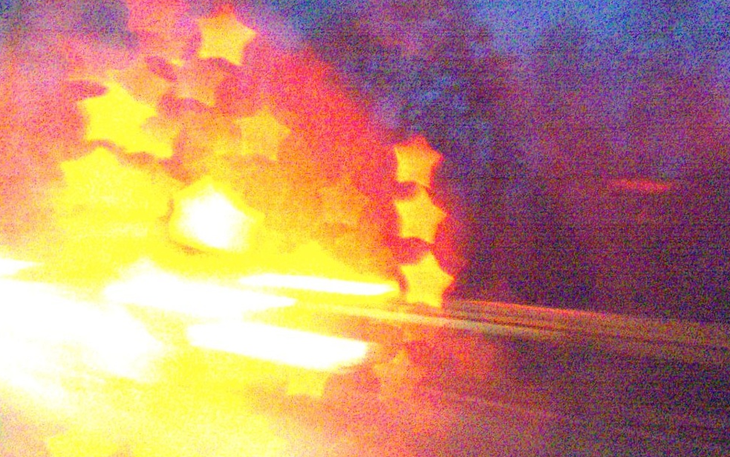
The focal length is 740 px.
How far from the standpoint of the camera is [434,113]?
54020 mm

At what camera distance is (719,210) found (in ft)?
125

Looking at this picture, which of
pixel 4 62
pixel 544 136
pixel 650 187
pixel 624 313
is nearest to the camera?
pixel 624 313

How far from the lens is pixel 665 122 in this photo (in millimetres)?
39702

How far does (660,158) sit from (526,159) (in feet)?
33.9

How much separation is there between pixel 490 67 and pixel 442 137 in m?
9.54

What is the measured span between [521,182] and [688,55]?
42.6 ft

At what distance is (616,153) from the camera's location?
145 feet

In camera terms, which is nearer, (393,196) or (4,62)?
(4,62)

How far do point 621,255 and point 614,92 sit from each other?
32.0ft

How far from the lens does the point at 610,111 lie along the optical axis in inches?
1715

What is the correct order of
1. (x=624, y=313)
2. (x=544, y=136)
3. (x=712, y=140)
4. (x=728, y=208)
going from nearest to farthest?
(x=624, y=313), (x=728, y=208), (x=712, y=140), (x=544, y=136)

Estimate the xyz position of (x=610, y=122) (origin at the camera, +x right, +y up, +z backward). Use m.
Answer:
(15.08, 6.26, -43.68)

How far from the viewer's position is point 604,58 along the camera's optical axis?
4768 centimetres

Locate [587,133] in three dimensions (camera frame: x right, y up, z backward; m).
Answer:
(15.49, 6.42, -49.81)

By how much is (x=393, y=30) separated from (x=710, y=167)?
1620 inches

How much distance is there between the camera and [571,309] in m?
6.30

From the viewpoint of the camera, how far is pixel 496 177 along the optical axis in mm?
52035

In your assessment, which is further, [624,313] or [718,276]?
[718,276]

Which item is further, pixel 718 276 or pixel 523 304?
pixel 718 276

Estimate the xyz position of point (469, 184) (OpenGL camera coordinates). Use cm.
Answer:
(662, 264, -4550)

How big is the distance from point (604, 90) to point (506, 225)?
12.3m

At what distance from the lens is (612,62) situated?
153ft
